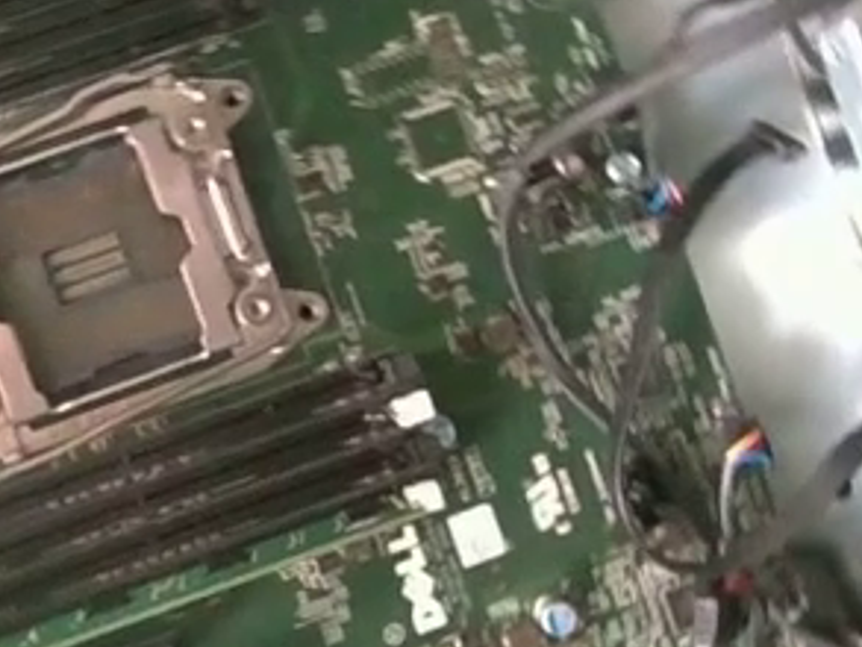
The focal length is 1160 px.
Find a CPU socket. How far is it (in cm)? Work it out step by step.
Position in the image: (83, 260)
Endpoints: (33, 119), (138, 413)
Size in the image = √((138 - 33)² + (413 - 119)²) = 312 px
Actual size ≈ 7.6 cm
Distance from the camera = focal length · actual size / size in the image = 1160 · 7.6 / 312 = 28.3 cm
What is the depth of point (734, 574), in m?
0.28
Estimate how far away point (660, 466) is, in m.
0.29
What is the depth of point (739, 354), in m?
0.32
